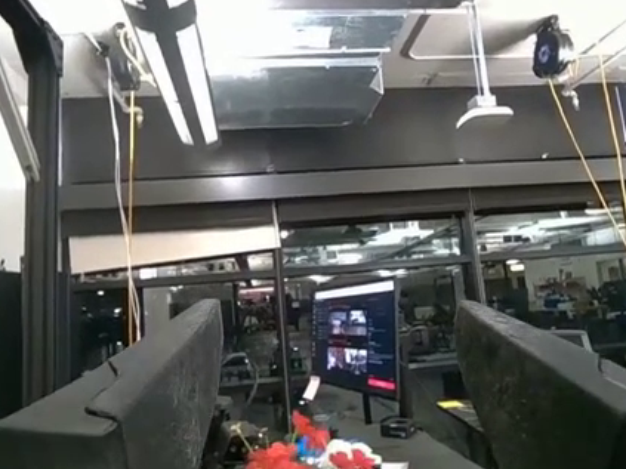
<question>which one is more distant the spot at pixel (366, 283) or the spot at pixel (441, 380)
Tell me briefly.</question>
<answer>The spot at pixel (441, 380), I'd say.</answer>
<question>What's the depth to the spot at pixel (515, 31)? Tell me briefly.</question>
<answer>That's 3.32 metres.</answer>
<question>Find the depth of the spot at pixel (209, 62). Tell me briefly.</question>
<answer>It's roughly 2.65 metres from the lens.</answer>
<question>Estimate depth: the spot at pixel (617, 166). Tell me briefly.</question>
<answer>The camera is 3.91 metres from the spot at pixel (617, 166).</answer>
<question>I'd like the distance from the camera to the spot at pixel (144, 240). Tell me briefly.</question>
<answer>It's roughly 3.51 metres from the lens.</answer>
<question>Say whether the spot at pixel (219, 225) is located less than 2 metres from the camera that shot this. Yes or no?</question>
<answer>No</answer>
